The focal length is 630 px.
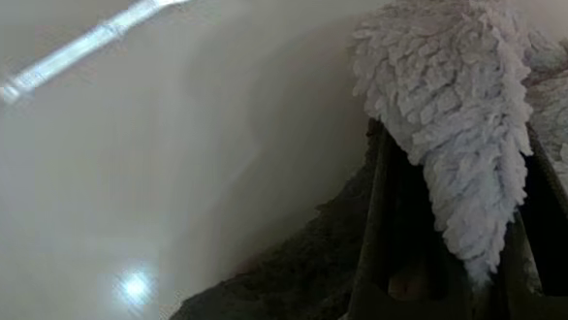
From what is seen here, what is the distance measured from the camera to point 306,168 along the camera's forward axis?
14.3 centimetres

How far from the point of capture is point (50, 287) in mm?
156

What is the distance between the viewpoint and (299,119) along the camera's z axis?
141mm

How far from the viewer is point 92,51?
5.59 inches

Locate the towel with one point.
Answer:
[465,67]

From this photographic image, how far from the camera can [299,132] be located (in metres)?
0.142

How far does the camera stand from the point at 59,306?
0.514 feet

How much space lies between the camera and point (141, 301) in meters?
0.155

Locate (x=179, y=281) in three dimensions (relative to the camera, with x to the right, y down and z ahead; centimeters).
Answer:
(-2.3, 2.8, 15.4)

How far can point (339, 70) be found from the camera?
0.454 ft
